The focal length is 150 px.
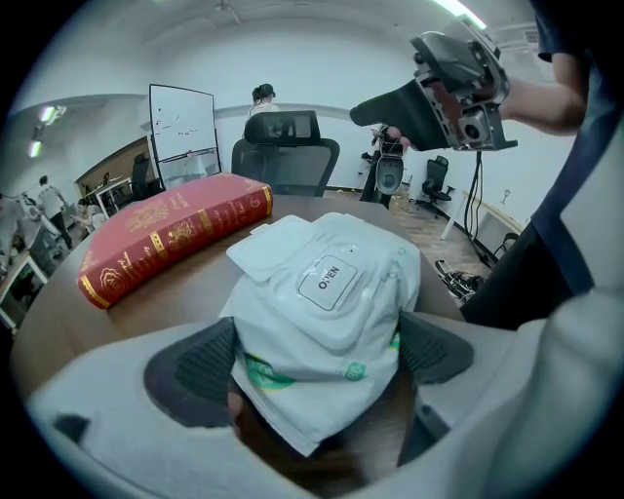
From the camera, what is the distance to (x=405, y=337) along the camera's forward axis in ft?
0.297

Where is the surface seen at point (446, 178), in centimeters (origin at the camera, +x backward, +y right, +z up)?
(-221.7, 256.8, 134.9)

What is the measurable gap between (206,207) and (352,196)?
2.741 m

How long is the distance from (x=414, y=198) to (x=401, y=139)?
11.327 feet

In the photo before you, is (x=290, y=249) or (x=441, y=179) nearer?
(x=290, y=249)

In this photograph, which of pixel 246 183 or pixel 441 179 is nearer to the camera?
pixel 246 183

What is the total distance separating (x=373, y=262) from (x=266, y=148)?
2.419 feet

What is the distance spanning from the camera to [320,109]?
1898 mm

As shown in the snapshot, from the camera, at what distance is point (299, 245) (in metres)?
0.132

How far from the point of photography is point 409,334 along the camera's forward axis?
88mm

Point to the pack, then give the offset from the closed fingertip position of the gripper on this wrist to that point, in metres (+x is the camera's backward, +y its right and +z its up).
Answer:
[327,313], offset (0.027, -0.002, 0.014)

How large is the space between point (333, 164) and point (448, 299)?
0.639 m

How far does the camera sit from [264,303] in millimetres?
88

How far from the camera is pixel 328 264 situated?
0.366 ft

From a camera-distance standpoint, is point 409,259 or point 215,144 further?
point 215,144

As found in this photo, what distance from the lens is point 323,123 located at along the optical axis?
2.046 meters

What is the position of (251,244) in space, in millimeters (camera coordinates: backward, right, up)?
(-132, -62, 2)

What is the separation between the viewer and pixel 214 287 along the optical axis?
0.409 ft
